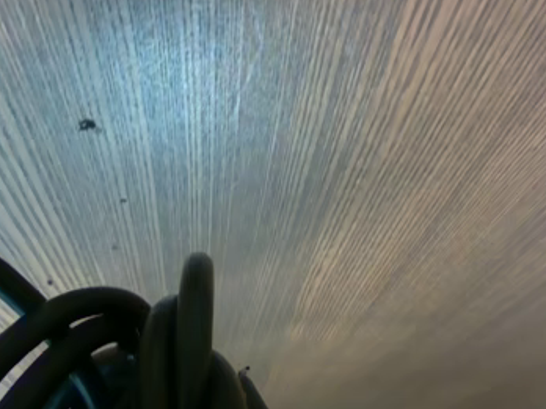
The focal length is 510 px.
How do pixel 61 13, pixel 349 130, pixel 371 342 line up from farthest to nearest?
pixel 371 342, pixel 349 130, pixel 61 13

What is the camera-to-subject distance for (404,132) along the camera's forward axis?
204 millimetres

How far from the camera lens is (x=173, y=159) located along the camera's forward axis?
0.200 m

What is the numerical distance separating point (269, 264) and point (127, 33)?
166 millimetres

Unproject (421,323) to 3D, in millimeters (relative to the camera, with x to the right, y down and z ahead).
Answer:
(106, 88, 391)

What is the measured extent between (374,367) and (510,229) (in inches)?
9.93

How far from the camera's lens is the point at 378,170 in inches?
8.73

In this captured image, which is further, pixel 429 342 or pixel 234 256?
pixel 429 342

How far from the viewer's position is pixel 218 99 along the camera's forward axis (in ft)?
0.577

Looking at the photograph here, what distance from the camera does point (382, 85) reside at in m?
0.181

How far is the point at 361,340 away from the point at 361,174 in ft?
0.755

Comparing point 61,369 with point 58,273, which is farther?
point 58,273

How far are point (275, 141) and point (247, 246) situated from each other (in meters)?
0.084

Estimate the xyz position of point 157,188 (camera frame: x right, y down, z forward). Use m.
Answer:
(-0.050, -0.007, 0.215)

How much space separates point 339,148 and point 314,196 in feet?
0.111

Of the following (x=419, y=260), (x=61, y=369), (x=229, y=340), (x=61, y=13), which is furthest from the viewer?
(x=229, y=340)

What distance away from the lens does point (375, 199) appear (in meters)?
0.242

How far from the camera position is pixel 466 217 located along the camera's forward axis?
0.264 m

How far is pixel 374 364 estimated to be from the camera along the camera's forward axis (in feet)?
1.567

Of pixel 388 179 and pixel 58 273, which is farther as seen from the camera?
pixel 58 273

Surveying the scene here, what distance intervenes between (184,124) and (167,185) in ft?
0.125

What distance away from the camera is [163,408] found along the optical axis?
7.4 cm

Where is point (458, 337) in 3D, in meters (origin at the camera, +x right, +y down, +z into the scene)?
(0.145, 0.106, 0.427)
